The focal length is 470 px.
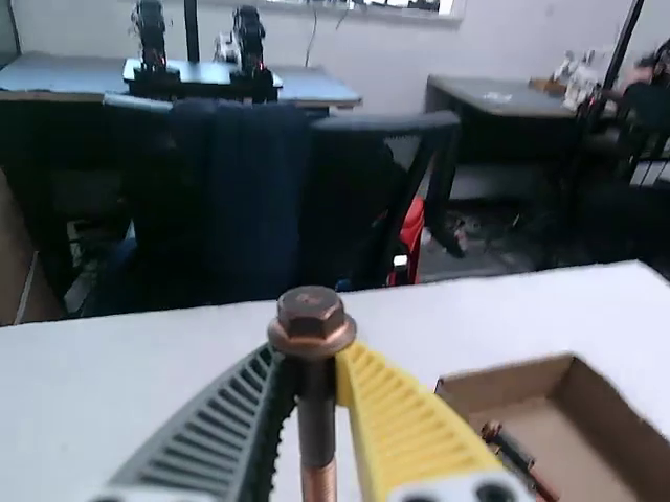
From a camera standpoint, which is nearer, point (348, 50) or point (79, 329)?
point (79, 329)

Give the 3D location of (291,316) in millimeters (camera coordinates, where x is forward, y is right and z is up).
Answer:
(115, -11, -15)

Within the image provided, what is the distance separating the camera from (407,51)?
2491 millimetres

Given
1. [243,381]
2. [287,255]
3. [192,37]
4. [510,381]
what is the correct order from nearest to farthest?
1. [243,381]
2. [510,381]
3. [287,255]
4. [192,37]

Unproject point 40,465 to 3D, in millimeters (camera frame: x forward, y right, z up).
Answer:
(427, -269, -191)

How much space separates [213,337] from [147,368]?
0.081 metres

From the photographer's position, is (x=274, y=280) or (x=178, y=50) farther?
(x=178, y=50)

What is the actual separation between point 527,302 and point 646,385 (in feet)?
0.598

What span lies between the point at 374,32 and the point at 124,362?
2293 mm

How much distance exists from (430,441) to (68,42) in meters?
2.430

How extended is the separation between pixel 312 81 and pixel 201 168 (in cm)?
136.0

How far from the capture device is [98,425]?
0.467 meters

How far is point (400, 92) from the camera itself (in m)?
2.562

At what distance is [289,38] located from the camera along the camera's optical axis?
2332 millimetres

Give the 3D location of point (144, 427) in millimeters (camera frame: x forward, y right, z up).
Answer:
(467, -189, -170)

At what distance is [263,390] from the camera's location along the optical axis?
0.102 metres

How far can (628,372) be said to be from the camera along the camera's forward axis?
0.631 m

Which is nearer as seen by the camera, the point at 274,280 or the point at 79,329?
the point at 79,329

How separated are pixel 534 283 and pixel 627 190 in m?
1.421

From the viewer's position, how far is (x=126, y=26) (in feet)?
6.658

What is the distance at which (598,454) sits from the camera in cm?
50.1

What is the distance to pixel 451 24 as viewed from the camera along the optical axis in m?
2.482

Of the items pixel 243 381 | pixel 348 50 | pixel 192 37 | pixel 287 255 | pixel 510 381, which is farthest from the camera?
pixel 348 50
